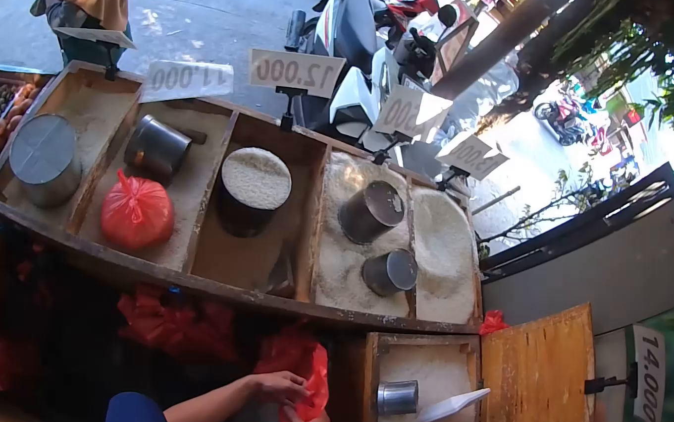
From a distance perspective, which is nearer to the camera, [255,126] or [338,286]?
[338,286]

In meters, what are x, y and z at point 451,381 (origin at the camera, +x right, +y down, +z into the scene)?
(0.341, 0.492, 0.742)

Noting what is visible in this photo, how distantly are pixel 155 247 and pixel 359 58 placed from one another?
1.500 meters

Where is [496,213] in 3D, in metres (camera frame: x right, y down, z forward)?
(1.542, 0.025, 2.658)

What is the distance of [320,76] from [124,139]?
0.561 m

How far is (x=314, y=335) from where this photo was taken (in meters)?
0.783

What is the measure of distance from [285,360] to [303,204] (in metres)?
0.471

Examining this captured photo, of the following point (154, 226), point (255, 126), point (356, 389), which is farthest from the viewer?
point (255, 126)

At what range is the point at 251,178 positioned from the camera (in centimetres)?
76.1

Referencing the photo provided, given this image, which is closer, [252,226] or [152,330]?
[152,330]

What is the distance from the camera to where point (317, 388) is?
542 mm

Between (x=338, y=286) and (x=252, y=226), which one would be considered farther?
(x=252, y=226)

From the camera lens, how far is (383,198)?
78.7 cm

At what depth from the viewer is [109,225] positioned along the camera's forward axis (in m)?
0.540

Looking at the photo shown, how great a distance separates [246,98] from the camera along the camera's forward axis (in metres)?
1.837

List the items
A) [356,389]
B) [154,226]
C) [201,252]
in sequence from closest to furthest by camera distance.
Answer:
1. [154,226]
2. [356,389]
3. [201,252]

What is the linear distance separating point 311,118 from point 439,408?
147.0 centimetres

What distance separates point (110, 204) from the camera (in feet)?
1.795

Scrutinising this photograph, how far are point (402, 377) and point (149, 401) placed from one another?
608 millimetres

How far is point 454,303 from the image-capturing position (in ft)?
2.946

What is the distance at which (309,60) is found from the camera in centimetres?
65.4

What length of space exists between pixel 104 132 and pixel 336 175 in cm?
69.6

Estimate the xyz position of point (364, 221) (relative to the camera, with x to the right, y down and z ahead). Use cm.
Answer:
(7.5, 2.8, 82.4)
